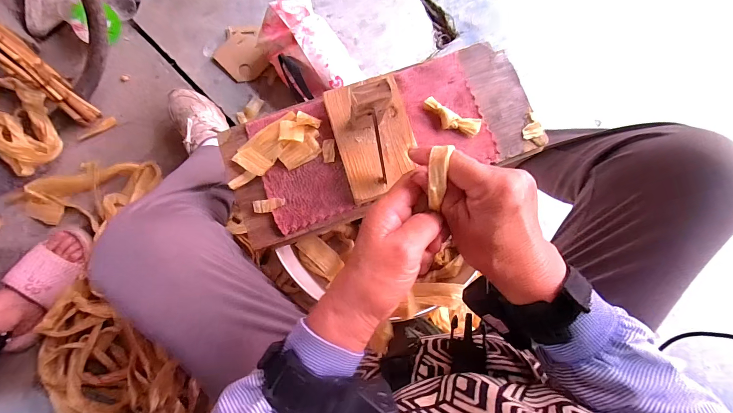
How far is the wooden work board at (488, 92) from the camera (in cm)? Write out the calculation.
Endpoints: (235, 195), (525, 94)
Real span ≈ 37.9 cm
Span in the image = √((525 − 235)² + (195 − 94)²) = 307 px
Focal length ≈ 320 px
Distance = focal length × real span / span in the image = 320 × 37.9 / 307 = 39.5 cm
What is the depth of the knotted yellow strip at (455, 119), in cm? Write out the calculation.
Endpoints: (422, 103), (480, 130)
Real span ≈ 7.8 cm
Span in the image = √((480 − 422)² + (130 − 103)²) = 64 px
Distance = focal length × real span / span in the image = 320 × 7.8 / 64 = 39.0 cm
